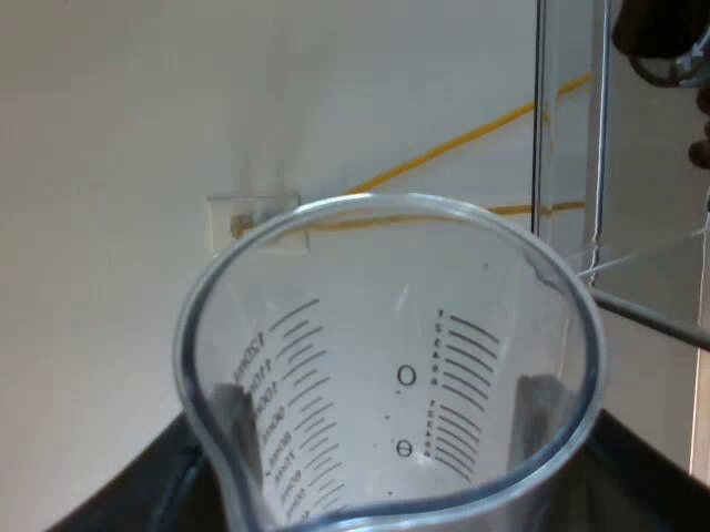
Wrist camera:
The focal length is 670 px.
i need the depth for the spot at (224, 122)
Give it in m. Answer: 0.780 m
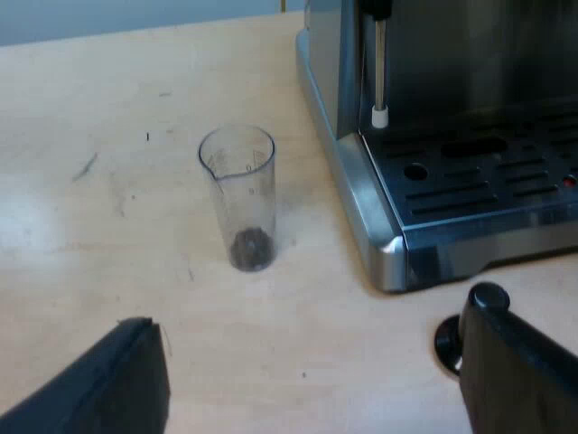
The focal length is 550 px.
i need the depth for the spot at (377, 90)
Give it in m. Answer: 0.411 m
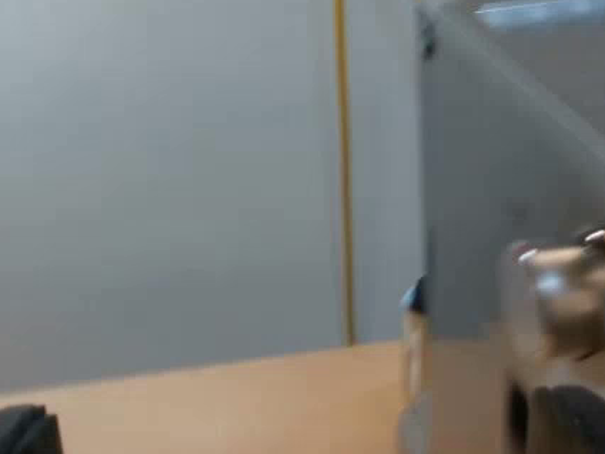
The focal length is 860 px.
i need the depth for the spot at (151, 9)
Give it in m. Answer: 1.027 m
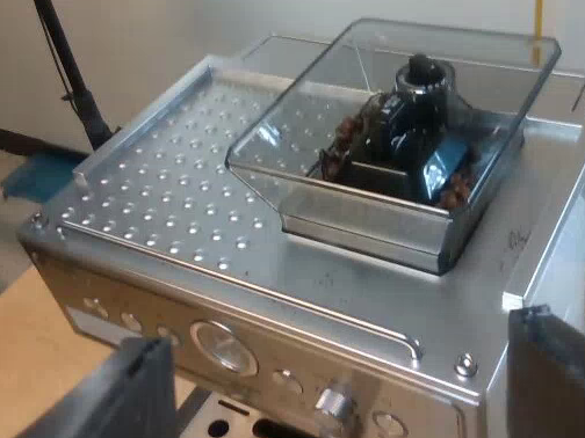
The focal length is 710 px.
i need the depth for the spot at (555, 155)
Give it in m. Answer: 0.415 m
